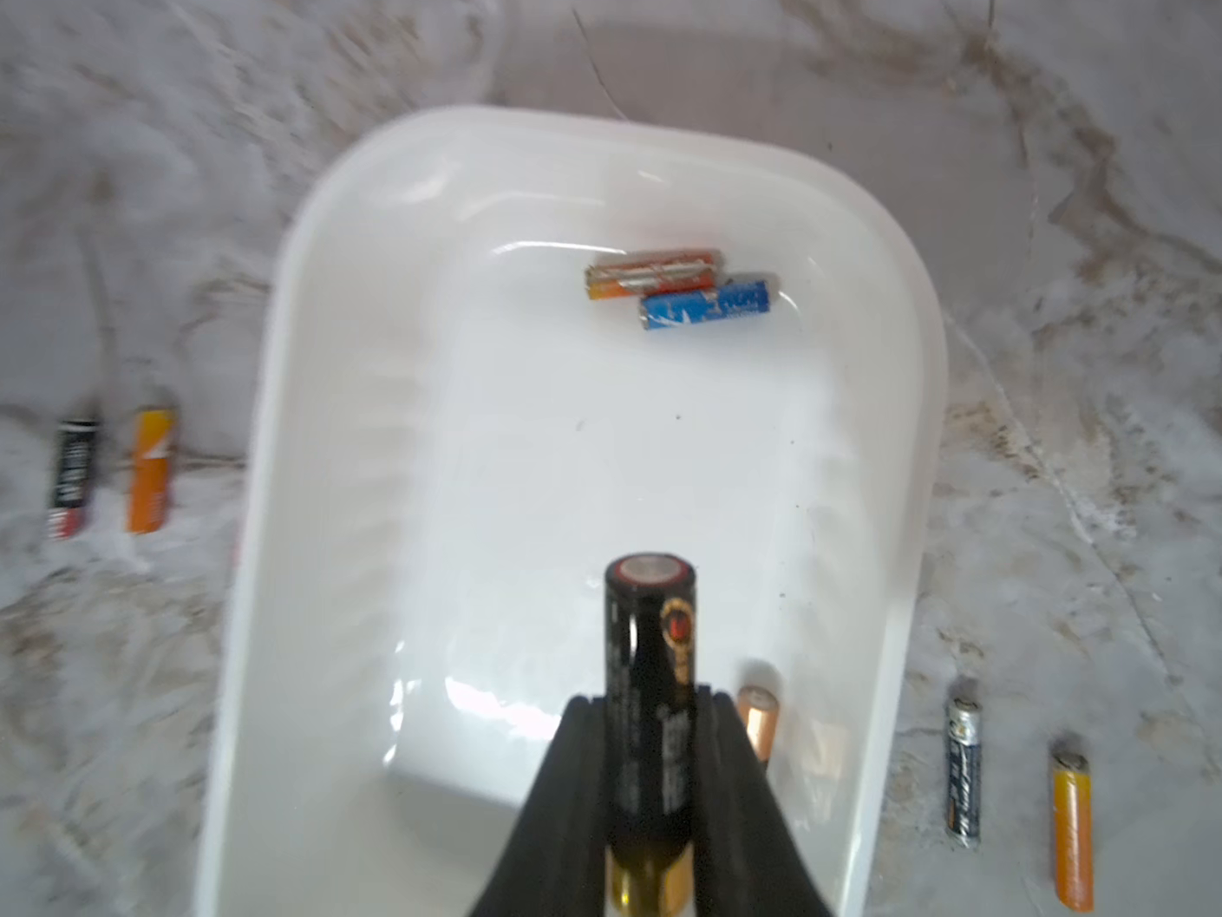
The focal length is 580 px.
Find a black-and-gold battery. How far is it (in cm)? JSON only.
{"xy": [647, 660], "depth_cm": 8.0}
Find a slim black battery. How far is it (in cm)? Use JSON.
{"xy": [962, 768], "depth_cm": 19.1}
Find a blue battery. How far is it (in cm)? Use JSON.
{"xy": [707, 303], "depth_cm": 19.1}
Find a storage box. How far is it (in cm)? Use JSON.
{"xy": [533, 470], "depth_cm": 20.5}
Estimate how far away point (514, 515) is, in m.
0.206
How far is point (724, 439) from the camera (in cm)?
19.9
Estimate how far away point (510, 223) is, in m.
0.200
